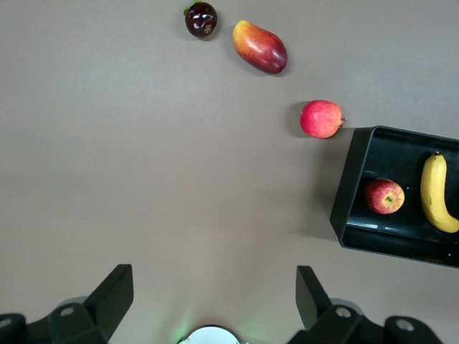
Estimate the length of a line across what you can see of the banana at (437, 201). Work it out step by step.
Actual size ≈ 16.5 cm
Edge pixels: (428, 158), (444, 231)
Size in the image = √((444 - 428)² + (231 - 158)²) = 75 px
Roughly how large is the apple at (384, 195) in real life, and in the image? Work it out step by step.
Actual size ≈ 7.2 cm
Edge pixels: (384, 179), (384, 214)
Size in the image = 214 - 179 = 35 px
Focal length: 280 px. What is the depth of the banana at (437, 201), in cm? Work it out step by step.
Distance = focal length × actual size / size in the image = 280 × 16.5 / 75 = 61.6 cm
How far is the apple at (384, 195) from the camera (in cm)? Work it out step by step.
Distance = focal length × actual size / size in the image = 280 × 7.2 / 35 = 57.6 cm
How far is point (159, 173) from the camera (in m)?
0.629
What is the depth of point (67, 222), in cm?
66.6
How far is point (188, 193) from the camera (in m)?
0.638
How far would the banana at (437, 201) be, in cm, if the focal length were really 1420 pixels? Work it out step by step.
Distance = focal length × actual size / size in the image = 1420 × 16.5 / 75 = 312.4 cm
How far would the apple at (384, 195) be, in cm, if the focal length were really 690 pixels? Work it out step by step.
Distance = focal length × actual size / size in the image = 690 × 7.2 / 35 = 141.9 cm
